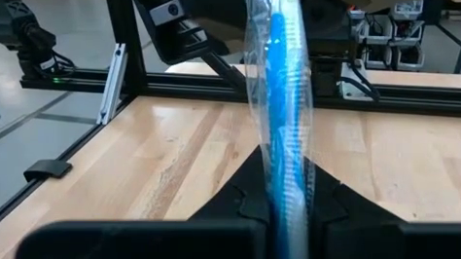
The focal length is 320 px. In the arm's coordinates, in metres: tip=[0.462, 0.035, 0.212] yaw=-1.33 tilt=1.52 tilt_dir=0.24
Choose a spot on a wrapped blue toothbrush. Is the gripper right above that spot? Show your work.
Wrapped blue toothbrush: at (284, 100)
Going straight down, the gripper lands at: (272, 155)
Gap right in the image ≈ 0.000 m
Gap up in the image ≈ -0.024 m, after correcting for the viewing angle (in raw pixels, the point is above the landing spot)
Image right, in the arm's axes = (cos(yaw), sin(yaw)) = (cos(-1.33), sin(-1.33)) = (0.238, -0.971)
Image up, in the arm's axes = (-sin(yaw), cos(yaw)) = (0.971, 0.238)
Move = gap right · image right + gap up · image up = 0.000 · (0.238, -0.971) + (-0.024) · (0.971, 0.238) = (-0.023, -0.006) m
Goal = tip + move = (0.462, 0.035) + (-0.023, -0.006) = (0.439, 0.029) m
Length of the move = √((-0.023)² + (-0.006)²) = 0.024 m
Lined up (within 0.02 m)? 0.024 ≥ 0.02, so no
